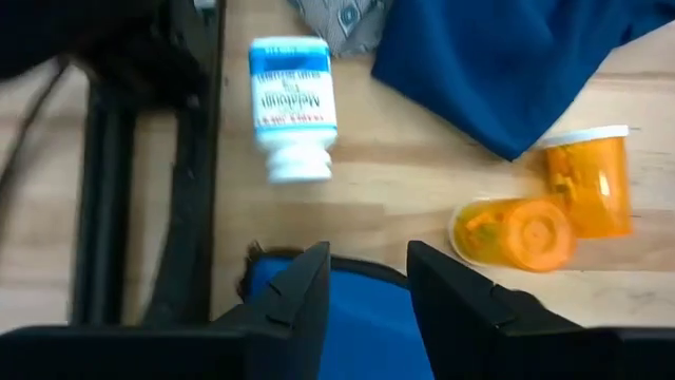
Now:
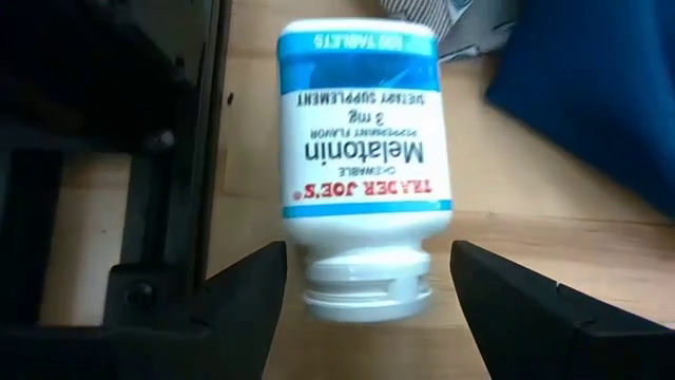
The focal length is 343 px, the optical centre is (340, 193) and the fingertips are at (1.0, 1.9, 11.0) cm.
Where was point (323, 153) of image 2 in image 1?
[270, 103]
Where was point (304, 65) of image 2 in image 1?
[261, 61]
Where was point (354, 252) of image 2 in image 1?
[287, 149]
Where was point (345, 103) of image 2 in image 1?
[280, 79]
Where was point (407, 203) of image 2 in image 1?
[312, 125]
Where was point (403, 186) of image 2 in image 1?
[308, 117]
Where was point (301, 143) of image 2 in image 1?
[260, 98]
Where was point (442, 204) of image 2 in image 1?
[330, 127]
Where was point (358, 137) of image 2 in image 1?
[287, 95]
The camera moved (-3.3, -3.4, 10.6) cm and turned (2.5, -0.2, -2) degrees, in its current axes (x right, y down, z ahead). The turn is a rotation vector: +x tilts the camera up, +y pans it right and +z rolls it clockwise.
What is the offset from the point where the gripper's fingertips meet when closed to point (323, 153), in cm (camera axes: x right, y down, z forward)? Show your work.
Same point in image 1: (270, 103)
Lens distortion: small
Without the rotation = (270, 103) rotated by (-2.5, 0.2, 2) degrees = (275, 117)
Parallax in x = 275 - 323 = -48 px
Pixels from centre = 275 - 340 = -65 px
Depth = (focal length * move right - pixels from centre * move ahead) / parallax = (343 * (-3.3) - (-65) * 10.6) / (-48) = (-1131.9 - (-689)) / (-48) = -442.9 / (-48) = 9.2 cm
Right of the camera = (x - centre x) * depth / focal length = (323 - 340) * 9.2 / 343 = -0.5 cm
Down from the camera = (y - centre y) * depth / focal length = (153 - 193) * 9.2 / 343 = -1.1 cm
Offset = (right, down, depth) - fingertips = (-0.5, -1.1, 9.2) - (1.0, 1.9, 11.0) = (-1.5, -3.0, -1.8) cm
Is that point where the fingertips would close? no
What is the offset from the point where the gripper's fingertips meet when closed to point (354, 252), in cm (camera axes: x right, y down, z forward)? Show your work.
Same point in image 1: (287, 149)
Lens distortion: small
Without the rotation = (287, 149) rotated by (-2.5, 0.2, 2) degrees = (290, 162)
Parallax in y = 162 - 252 = -90 px
Pixels from centre = 162 - 193 = -31 px
Depth = (focal length * move down - pixels from centre * move ahead) / parallax = (343 * (-3.4) - (-31) * 10.6) / (-90) = (-1166.2 - (-328.6)) / (-90) = -837.6 / (-90) = 9.3 cm
Right of the camera = (x - centre x) * depth / focal length = (354 - 340) * 9.3 / 343 = 0.4 cm
Down from the camera = (y - centre y) * depth / focal length = (252 - 193) * 9.3 / 343 = 1.6 cm
Offset = (right, down, depth) - fingertips = (0.4, 1.6, 9.3) - (1.0, 1.9, 11.0) = (-0.6, -0.3, -1.7) cm
Is that point where the fingertips would close? yes
